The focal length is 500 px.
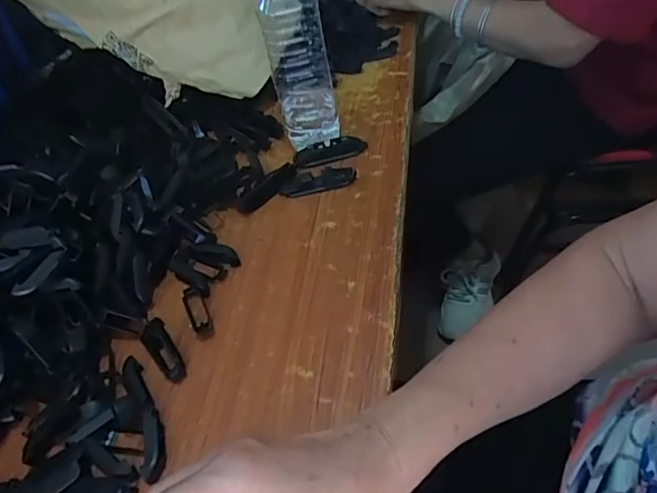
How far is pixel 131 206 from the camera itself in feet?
1.664

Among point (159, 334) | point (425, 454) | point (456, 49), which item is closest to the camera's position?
point (425, 454)

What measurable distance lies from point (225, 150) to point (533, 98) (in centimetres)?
41.5

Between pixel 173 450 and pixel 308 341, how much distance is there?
5.27 inches

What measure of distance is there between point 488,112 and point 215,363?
0.513 meters

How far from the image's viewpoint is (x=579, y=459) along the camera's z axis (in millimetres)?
395

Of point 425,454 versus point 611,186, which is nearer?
point 425,454

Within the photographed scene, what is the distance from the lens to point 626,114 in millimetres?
690

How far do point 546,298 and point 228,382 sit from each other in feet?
0.836

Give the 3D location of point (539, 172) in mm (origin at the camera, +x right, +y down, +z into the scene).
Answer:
(327, -114, 773)

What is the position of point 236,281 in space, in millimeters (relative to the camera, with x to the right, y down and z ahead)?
(-88, 33, 474)

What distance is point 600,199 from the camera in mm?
796

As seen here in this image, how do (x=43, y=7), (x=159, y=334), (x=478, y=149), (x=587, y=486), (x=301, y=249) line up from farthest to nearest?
(x=478, y=149) > (x=43, y=7) > (x=301, y=249) > (x=159, y=334) > (x=587, y=486)

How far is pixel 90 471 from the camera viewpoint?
368 millimetres

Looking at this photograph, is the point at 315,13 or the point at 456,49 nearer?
the point at 315,13

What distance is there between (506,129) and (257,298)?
1.537ft

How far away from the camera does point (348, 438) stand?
26.8 cm

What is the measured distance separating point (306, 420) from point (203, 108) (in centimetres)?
41.3

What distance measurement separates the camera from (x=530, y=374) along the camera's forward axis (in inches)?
11.92

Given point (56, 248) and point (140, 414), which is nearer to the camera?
point (140, 414)

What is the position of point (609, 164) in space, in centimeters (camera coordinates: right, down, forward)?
(41.9, -12.2, 74.3)

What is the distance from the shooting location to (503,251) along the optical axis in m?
1.125

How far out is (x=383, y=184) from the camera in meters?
0.523
